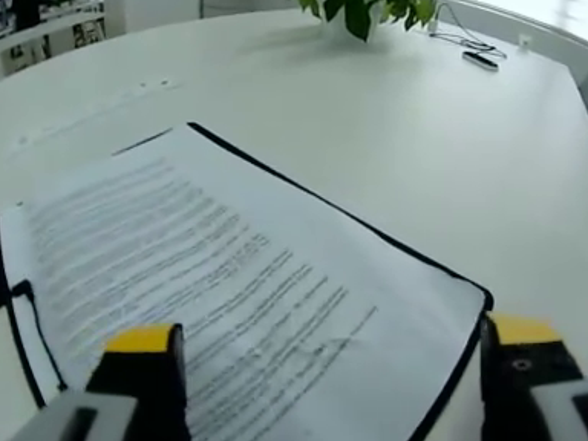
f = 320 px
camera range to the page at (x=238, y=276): 17 cm
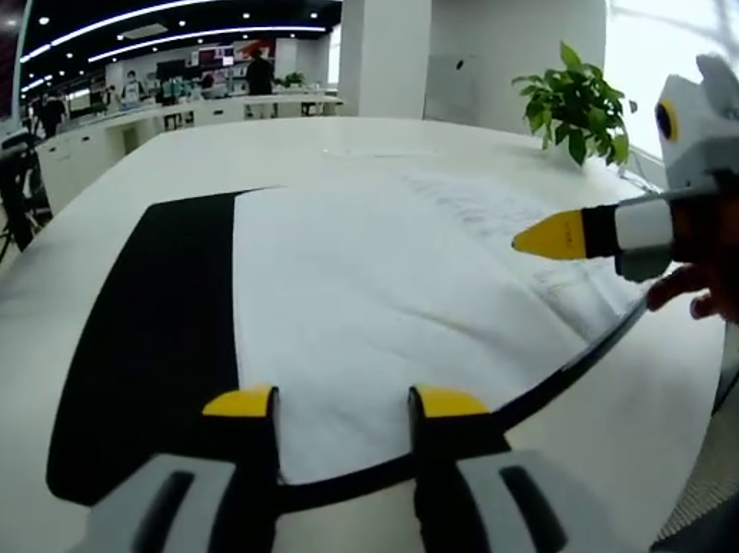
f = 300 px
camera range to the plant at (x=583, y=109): 56 cm
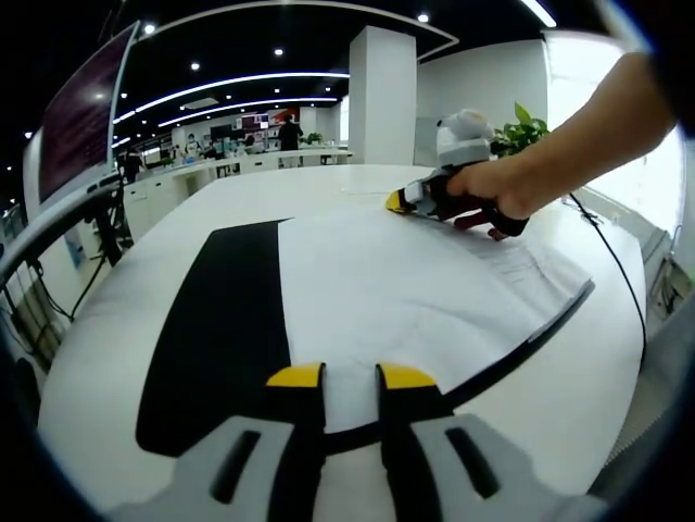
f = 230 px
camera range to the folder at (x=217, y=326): 15 cm
